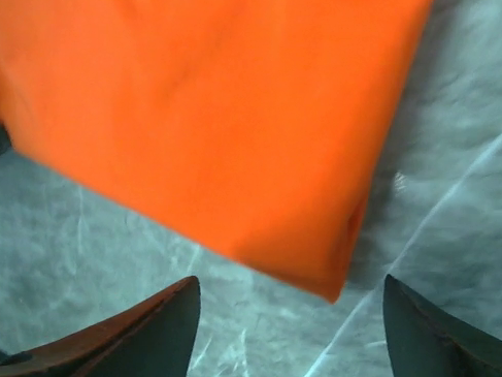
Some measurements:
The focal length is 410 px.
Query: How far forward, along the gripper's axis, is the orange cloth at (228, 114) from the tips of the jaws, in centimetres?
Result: The fingertips would come level with the orange cloth at (228, 114) after a forward move of 4.3 cm.
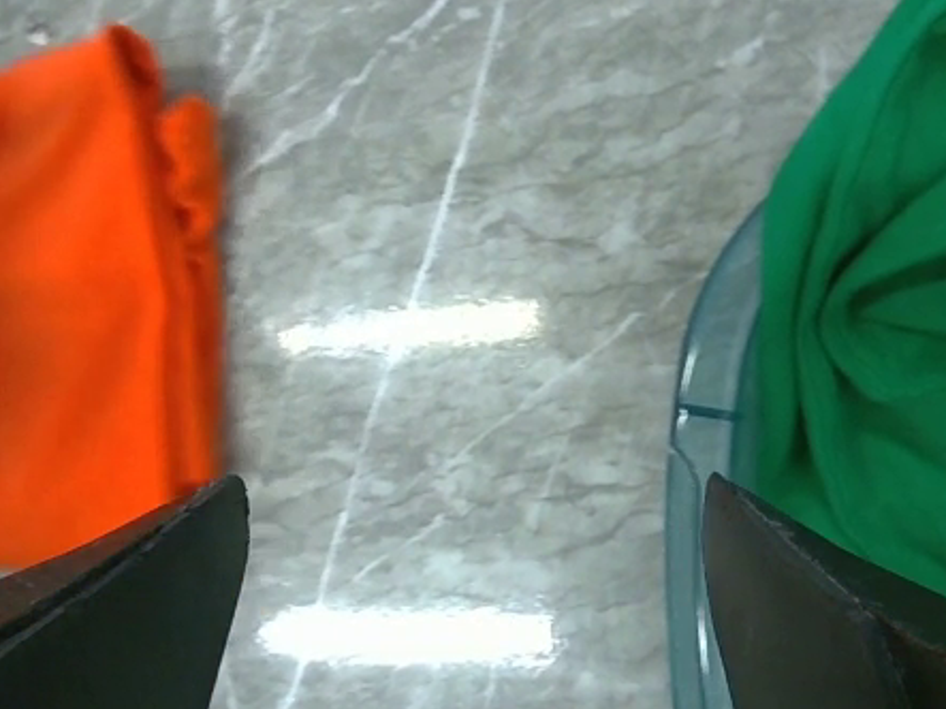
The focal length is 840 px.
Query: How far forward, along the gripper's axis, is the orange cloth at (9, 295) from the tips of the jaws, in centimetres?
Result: The fingertips would come level with the orange cloth at (9, 295) after a forward move of 18.0 cm.
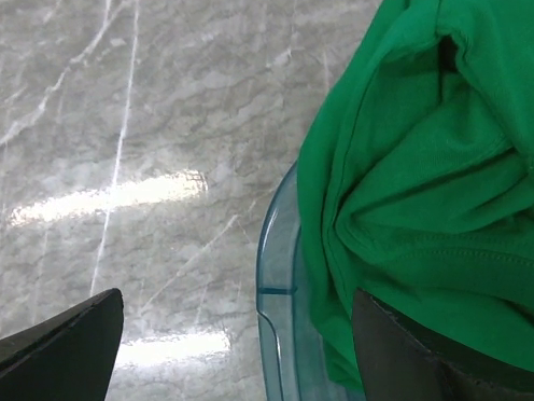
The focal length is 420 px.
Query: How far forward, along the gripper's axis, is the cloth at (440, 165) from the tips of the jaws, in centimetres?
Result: The fingertips would come level with the cloth at (440, 165) after a forward move of 4.1 cm.
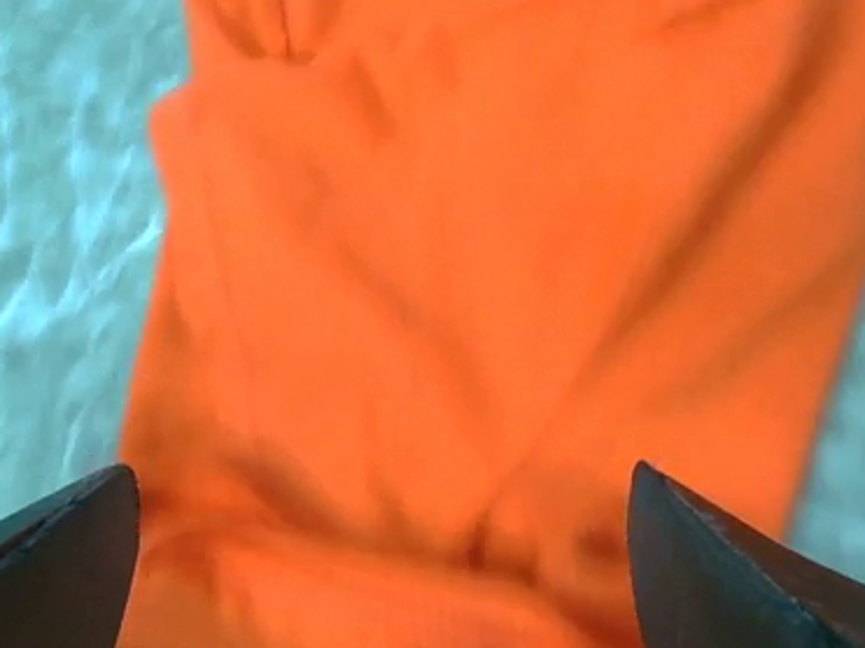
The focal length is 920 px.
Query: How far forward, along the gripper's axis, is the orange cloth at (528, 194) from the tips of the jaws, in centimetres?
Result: The fingertips would come level with the orange cloth at (528, 194) after a forward move of 12.8 cm.
